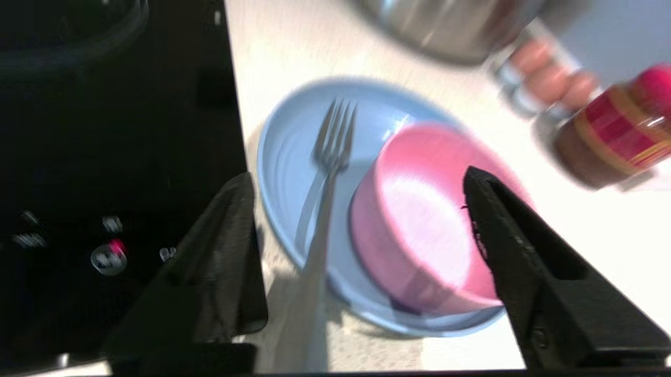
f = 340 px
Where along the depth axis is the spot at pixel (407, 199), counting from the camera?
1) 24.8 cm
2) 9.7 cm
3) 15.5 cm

1

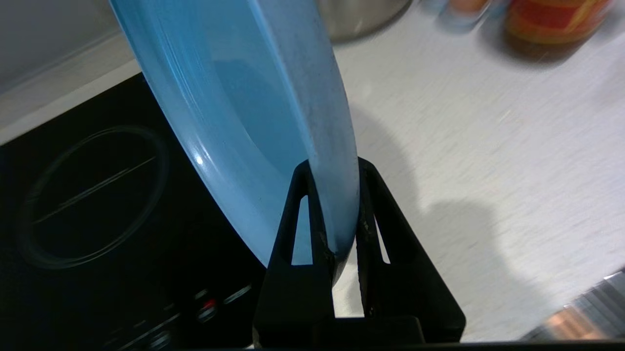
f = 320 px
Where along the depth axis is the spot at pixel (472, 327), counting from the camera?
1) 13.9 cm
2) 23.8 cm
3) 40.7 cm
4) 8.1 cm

2

